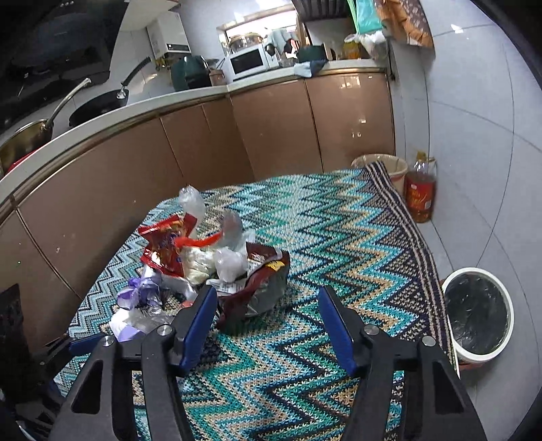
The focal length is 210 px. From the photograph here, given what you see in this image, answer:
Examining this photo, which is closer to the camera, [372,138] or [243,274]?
[243,274]

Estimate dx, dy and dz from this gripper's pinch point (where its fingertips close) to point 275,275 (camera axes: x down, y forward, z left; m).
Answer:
(0.000, 0.063, -0.006)

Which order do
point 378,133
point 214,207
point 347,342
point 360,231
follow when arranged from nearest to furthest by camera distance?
point 347,342, point 360,231, point 214,207, point 378,133

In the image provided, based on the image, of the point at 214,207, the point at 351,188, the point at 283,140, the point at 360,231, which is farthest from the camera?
the point at 283,140

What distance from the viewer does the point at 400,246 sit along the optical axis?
0.724 feet

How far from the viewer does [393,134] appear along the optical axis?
0.907m

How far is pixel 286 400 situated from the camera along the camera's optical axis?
13.2 centimetres

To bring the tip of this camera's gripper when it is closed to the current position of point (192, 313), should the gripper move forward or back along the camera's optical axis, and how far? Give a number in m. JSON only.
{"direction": "back", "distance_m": 0.044}

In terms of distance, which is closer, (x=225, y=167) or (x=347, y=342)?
(x=347, y=342)

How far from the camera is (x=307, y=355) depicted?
0.529ft

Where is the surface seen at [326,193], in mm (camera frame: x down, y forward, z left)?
(-78, 363, -105)

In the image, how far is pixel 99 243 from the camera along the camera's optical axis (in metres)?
0.419

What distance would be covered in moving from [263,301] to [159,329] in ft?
0.428

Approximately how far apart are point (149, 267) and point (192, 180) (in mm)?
621

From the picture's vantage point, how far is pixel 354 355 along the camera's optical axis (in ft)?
0.203

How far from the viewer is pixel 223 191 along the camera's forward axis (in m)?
0.470

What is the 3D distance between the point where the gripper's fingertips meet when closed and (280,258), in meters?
0.083

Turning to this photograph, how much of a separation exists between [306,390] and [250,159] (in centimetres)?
129.3

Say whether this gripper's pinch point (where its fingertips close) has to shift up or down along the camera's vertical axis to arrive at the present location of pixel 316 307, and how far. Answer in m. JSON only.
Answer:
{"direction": "down", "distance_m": 0.036}

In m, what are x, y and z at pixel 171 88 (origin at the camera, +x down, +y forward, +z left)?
(-1.176, 1.221, 0.770)

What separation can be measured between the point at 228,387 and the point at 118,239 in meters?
0.520

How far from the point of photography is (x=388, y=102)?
2.622ft

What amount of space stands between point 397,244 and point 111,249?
2.079 feet

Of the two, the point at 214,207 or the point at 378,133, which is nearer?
the point at 214,207

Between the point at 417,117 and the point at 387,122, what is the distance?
22.4 centimetres

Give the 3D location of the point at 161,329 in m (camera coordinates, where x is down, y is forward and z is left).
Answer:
(0.038, 0.071, 0.043)

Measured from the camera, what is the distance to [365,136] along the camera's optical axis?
38.32 inches
